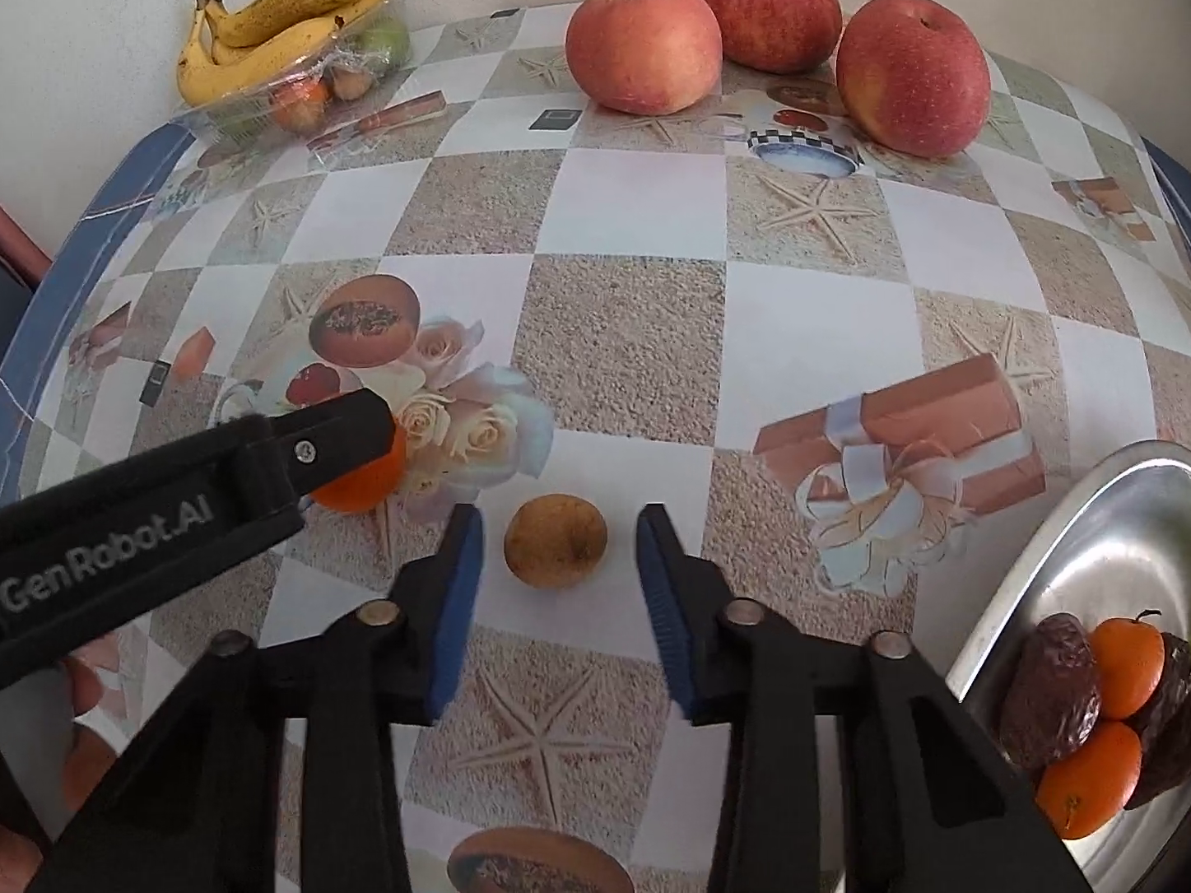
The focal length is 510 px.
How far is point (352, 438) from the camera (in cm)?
12.0
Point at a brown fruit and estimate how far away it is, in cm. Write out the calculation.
Position in the image: (556, 541)
Edges: (504, 541), (607, 541)
Size in pixels = 607 - 504 = 103 px
Physical size ≈ 2.6 cm
Distance from the camera = focal length · physical size / size in pixels = 510 · 2.6 / 103 = 12.9 cm
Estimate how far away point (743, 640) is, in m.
0.071
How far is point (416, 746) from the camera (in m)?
0.115
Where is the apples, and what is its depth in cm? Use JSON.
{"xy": [643, 44], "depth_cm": 16.7}
